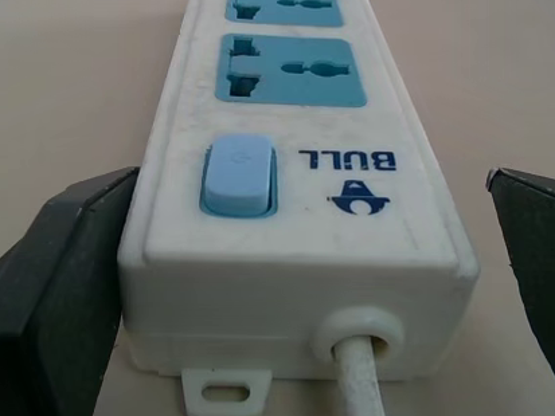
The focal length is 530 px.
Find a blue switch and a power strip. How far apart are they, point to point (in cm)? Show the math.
Blue switch: pixel (241, 160), depth ≈ 8.9 cm
Power strip: pixel (294, 227), depth ≈ 8.2 cm
Gap across the image ≈ 1.3 cm
Depth gap = 8.9 - 8.2 = 0.7 cm
Total distance = √(gap across the image² + depth gap²) = √(1.3² + 0.7²) = 1.5 cm
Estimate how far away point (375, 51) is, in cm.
13.4
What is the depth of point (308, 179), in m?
0.092
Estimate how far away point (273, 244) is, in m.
0.079
